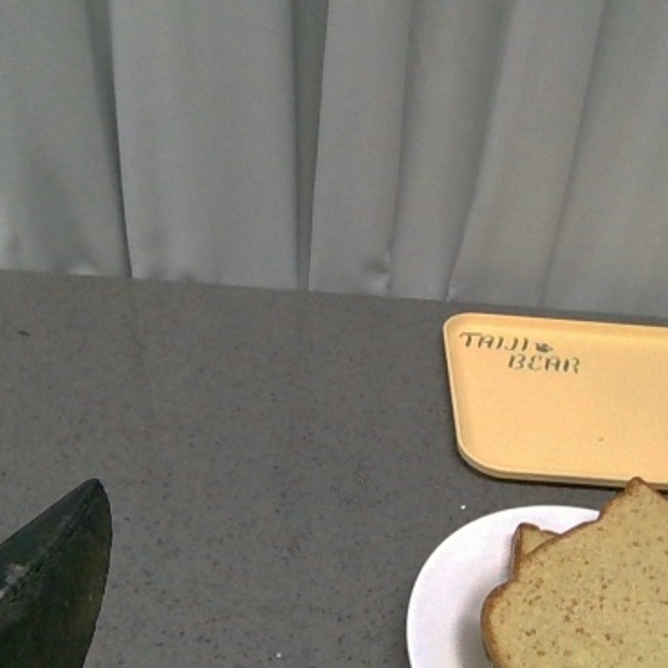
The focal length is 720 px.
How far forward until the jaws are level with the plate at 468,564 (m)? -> 0.227
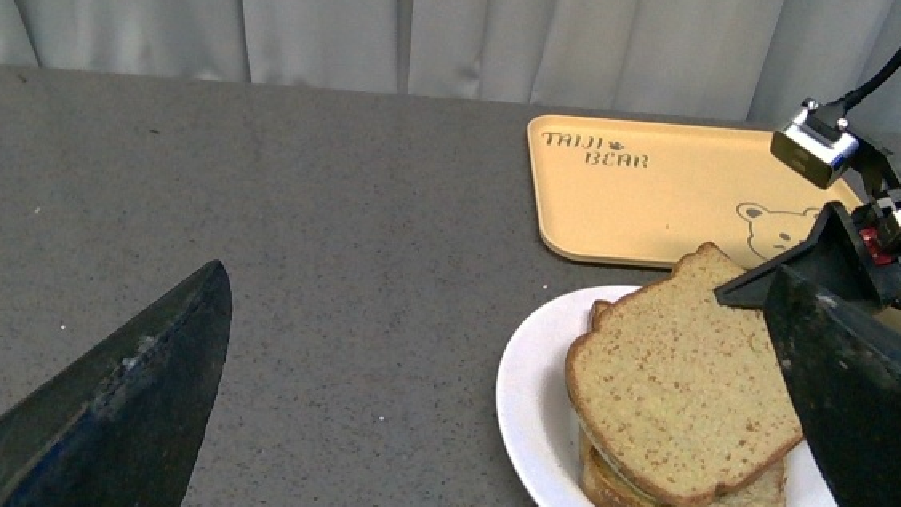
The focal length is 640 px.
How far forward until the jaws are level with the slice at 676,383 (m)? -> 0.159
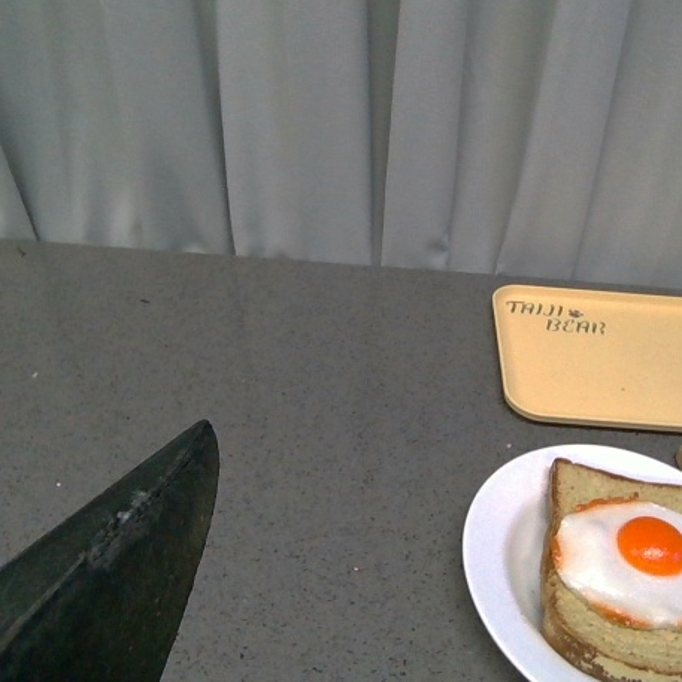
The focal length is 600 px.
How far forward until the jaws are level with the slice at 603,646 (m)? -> 0.105
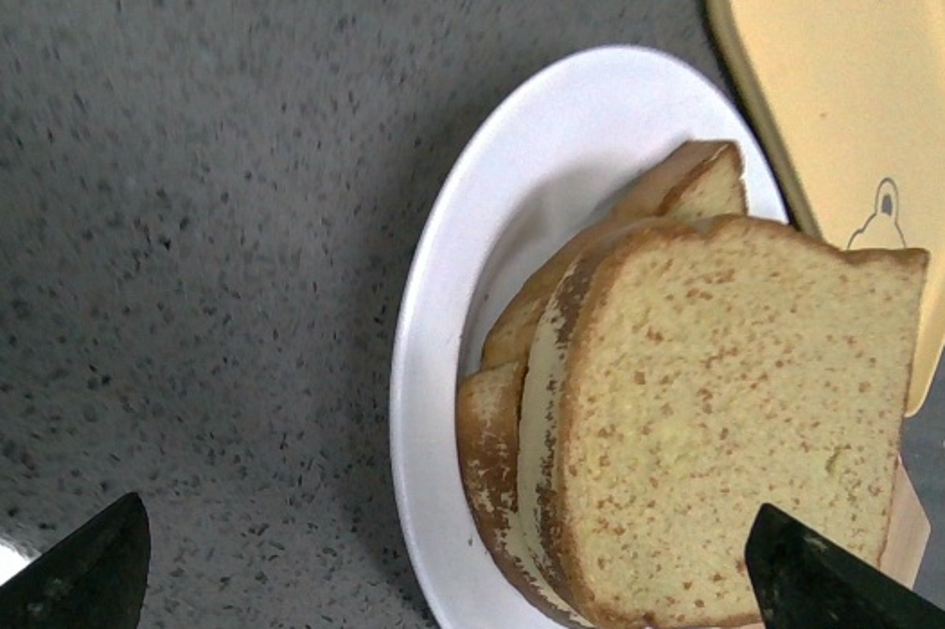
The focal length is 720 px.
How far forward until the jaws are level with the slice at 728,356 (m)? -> 0.080
